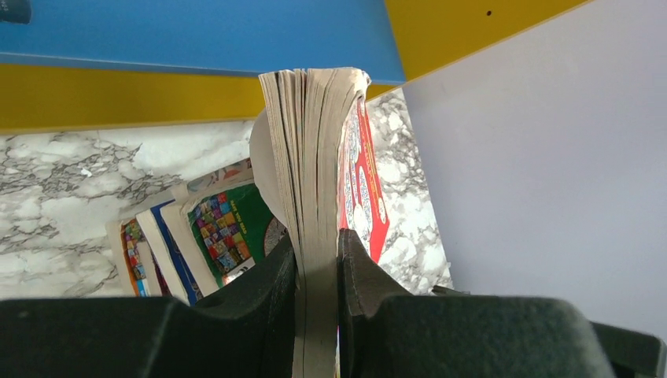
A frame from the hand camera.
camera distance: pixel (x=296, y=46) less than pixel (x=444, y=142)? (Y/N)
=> Y.
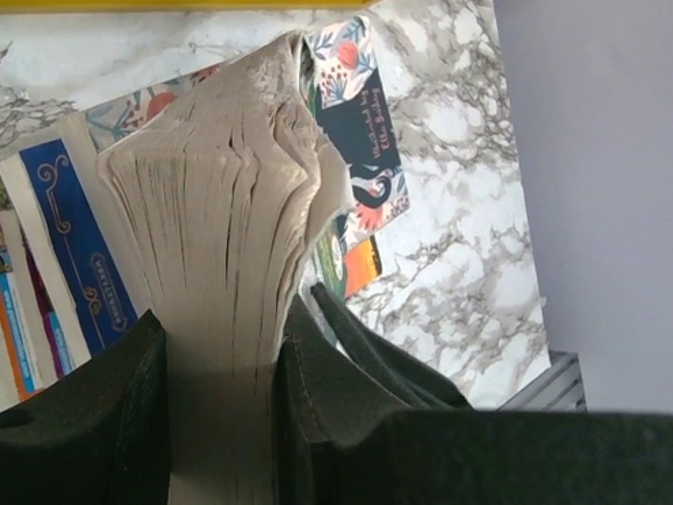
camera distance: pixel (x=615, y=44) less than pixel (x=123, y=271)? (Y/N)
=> N.
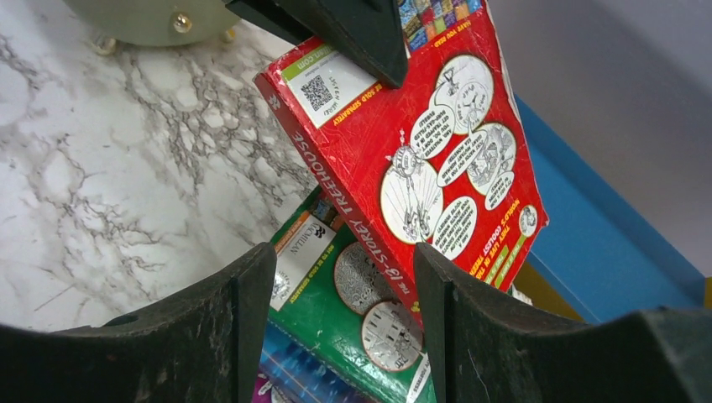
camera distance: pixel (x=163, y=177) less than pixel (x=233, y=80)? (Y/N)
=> Y.
